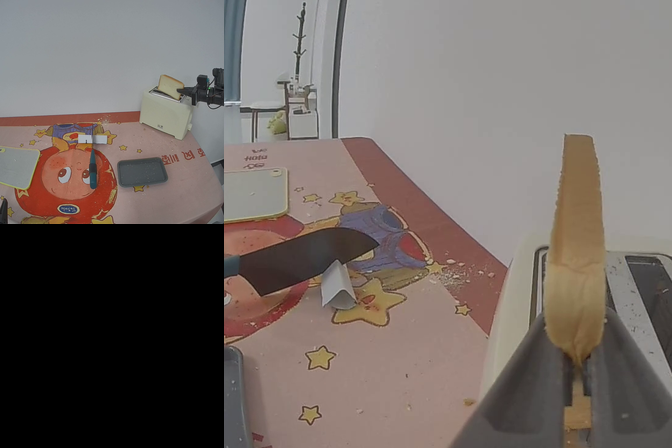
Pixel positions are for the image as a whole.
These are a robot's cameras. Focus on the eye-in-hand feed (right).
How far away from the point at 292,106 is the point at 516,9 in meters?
3.762

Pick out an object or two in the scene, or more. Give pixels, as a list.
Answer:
- toaster [655,362]

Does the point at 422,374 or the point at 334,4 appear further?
the point at 334,4

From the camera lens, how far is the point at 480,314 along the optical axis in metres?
0.385

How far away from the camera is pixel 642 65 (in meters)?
0.205

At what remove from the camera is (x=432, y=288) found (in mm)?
430

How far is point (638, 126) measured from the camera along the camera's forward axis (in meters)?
0.223

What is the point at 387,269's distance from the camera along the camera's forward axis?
18.26 inches

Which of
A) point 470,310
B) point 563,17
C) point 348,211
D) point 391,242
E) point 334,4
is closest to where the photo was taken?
point 563,17

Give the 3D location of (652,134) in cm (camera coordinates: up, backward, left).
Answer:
(6.9, -21.3, -16.3)

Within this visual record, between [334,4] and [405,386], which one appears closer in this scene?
[405,386]

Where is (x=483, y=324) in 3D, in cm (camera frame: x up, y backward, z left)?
(-11.4, -37.1, -3.5)

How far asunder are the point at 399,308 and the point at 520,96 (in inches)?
11.45

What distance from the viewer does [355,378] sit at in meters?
0.309

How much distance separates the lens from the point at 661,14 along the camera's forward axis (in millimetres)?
176

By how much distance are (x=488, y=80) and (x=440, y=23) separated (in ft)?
0.744

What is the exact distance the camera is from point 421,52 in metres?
0.633

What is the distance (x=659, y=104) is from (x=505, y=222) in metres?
0.269
